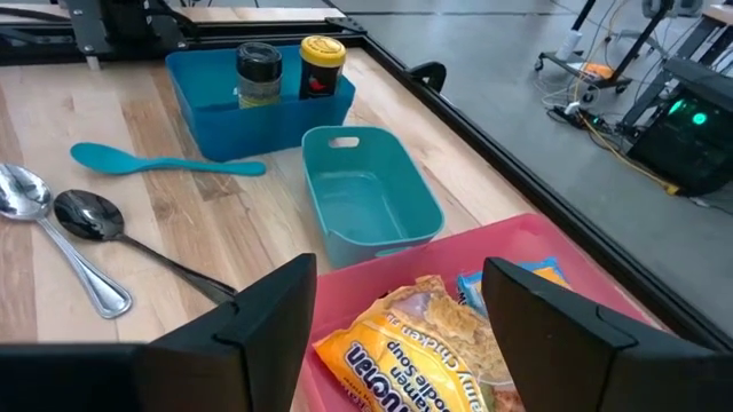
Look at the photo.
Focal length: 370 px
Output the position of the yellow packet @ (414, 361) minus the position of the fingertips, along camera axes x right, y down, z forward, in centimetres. (2.1, 8.4, 14.0)
